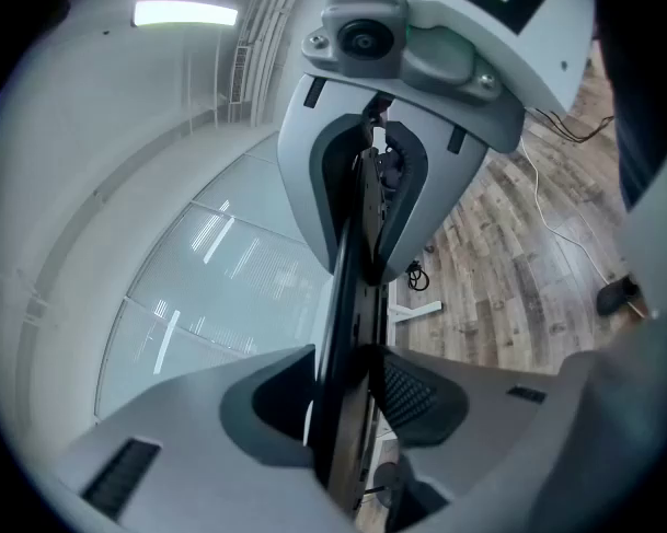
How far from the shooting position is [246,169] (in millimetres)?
1634

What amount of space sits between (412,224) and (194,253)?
1545 millimetres

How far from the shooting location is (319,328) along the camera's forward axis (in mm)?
1102

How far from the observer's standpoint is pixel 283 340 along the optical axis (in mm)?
1120

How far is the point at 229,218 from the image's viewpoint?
1325 millimetres

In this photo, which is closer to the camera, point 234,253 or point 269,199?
point 234,253

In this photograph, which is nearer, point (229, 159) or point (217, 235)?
point (217, 235)

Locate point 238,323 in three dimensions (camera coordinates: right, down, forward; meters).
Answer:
(-0.675, 0.405, 1.054)

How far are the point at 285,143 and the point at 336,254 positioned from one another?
0.233 feet

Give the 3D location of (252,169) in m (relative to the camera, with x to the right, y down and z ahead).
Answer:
(-0.958, -1.138, 1.662)

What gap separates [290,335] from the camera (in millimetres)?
1155

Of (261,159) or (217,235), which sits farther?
(261,159)

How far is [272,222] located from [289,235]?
213 millimetres

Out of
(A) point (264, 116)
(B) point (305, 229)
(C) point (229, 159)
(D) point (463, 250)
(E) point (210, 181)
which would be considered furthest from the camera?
(A) point (264, 116)

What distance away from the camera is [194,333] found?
0.906 m

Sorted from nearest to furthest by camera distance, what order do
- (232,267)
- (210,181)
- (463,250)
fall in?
(463,250) < (232,267) < (210,181)

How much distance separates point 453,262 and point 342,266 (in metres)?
1.291

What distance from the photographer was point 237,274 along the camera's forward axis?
1.180 metres

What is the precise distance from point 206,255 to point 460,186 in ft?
4.976

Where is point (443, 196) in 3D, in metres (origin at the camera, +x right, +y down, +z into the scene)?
(0.054, -0.035, 0.069)

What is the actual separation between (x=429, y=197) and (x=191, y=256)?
1552 millimetres

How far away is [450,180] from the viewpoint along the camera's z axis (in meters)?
0.064

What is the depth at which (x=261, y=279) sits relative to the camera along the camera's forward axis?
1237mm
